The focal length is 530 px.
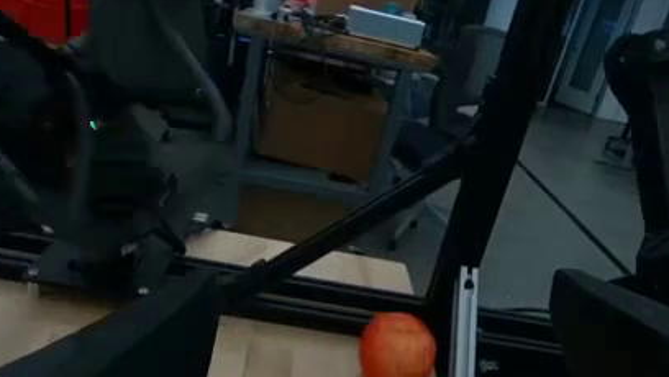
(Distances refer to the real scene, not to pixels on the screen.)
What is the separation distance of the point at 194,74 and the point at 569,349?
10.39 inches

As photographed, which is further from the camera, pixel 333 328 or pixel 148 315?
pixel 333 328

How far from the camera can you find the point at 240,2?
2.15 metres

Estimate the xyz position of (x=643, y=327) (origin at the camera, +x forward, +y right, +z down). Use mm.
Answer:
(78, 47, 21)

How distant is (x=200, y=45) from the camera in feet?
1.03

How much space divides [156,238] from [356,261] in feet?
0.89

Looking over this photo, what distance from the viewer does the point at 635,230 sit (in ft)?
12.12

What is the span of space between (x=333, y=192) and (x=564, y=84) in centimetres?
415.2

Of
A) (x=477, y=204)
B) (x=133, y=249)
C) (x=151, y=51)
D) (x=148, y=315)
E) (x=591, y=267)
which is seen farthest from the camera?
(x=591, y=267)

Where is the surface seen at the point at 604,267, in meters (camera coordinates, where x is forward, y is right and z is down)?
(2.978, 1.543, 0.455)

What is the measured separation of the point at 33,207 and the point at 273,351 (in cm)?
28.1

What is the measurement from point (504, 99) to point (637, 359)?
0.43 meters

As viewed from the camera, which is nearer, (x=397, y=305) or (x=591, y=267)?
(x=397, y=305)

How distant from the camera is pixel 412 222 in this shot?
2880 millimetres

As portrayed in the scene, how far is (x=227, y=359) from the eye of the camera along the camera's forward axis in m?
0.50

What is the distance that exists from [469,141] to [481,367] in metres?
0.27

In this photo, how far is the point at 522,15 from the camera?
45.8 cm

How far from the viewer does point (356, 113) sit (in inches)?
86.99

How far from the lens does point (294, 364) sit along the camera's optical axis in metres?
0.51

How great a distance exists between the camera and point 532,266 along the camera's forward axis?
2.80 metres

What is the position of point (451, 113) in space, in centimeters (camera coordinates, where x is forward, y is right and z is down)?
(261.1, 57.6, -36.6)

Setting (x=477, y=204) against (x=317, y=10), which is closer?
(x=477, y=204)

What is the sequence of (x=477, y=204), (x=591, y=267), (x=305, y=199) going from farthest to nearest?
(x=591, y=267)
(x=305, y=199)
(x=477, y=204)
